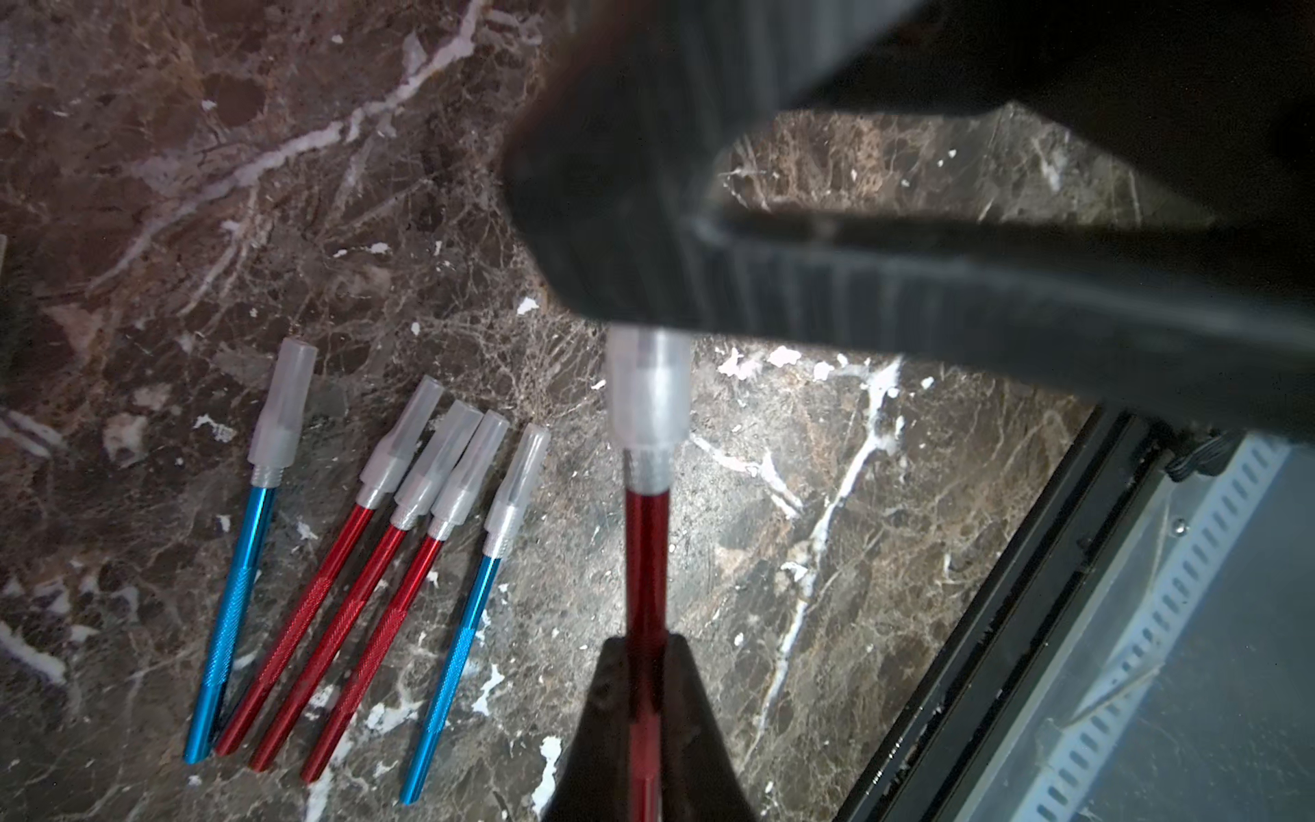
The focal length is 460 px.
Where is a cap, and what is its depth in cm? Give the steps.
Location: (385, 466)
Opposite edges: (364, 507), (435, 380)
Size in pixels = √((435 - 364)² + (507 - 380)²) = 145 px
Physical size ≈ 4.9 cm
Distance from the camera = focal length × physical size / size in pixels = 460 × 4.9 / 145 = 15.5 cm
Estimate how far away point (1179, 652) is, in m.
0.27
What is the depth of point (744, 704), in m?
0.21
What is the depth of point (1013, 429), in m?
0.24
